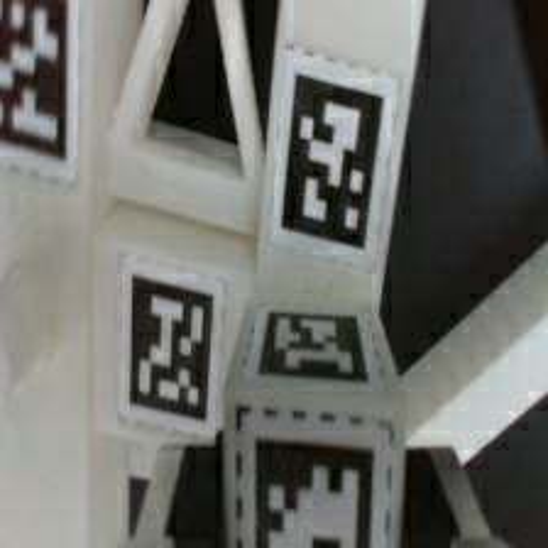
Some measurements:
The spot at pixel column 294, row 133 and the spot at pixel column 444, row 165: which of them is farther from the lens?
the spot at pixel column 444, row 165
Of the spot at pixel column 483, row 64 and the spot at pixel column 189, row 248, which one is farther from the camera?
the spot at pixel column 483, row 64
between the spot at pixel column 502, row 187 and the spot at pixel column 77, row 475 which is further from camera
the spot at pixel column 502, row 187
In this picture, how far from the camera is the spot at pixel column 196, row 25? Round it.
18 centimetres
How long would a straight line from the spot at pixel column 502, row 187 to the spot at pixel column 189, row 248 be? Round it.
15 centimetres
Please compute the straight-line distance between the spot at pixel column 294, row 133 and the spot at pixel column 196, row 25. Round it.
9 centimetres
